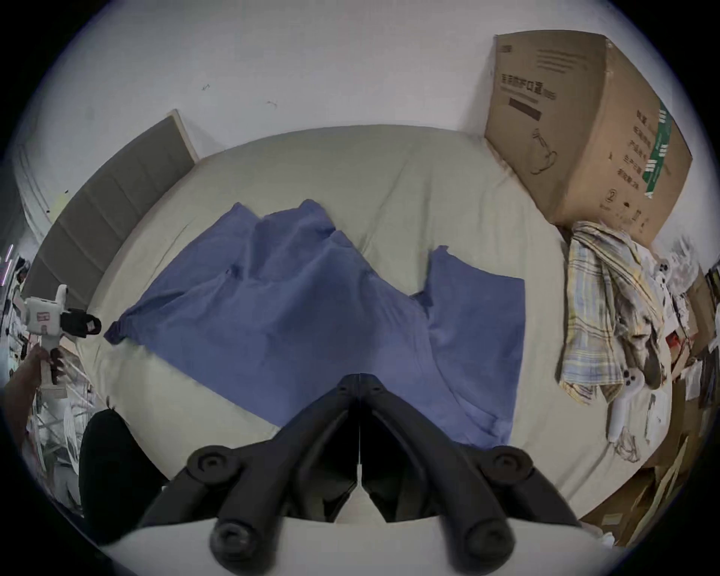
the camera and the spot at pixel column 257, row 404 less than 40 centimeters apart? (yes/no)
Yes.
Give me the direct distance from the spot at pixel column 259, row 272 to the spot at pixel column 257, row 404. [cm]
19.6 centimeters.
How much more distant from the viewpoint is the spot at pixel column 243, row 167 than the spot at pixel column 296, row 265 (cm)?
27.7 centimeters.
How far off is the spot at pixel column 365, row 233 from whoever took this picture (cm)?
34.1 centimeters.
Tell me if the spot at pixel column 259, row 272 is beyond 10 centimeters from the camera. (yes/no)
Yes.
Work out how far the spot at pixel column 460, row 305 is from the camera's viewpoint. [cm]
26.0 centimeters.
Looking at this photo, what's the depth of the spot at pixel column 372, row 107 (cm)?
65.5 centimeters.
